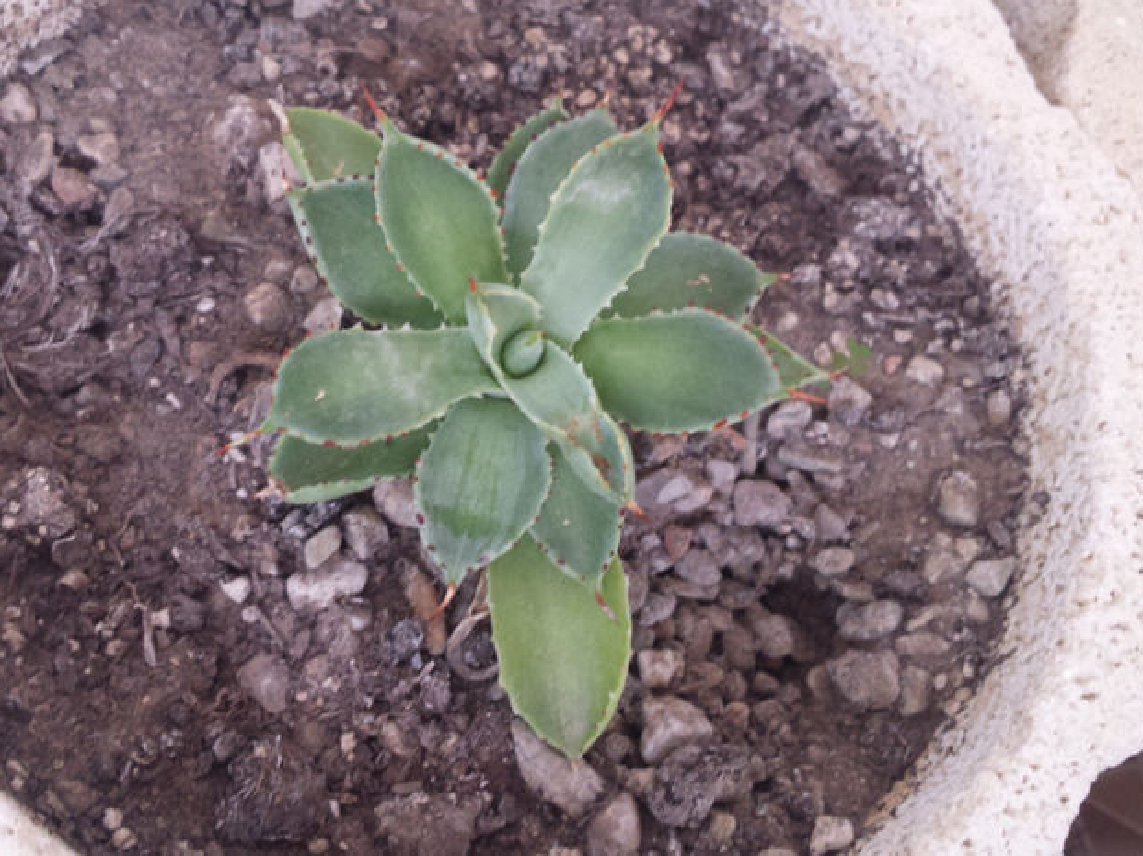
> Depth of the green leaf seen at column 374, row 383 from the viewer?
359 mm
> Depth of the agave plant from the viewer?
364 mm
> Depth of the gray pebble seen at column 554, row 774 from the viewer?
389 mm
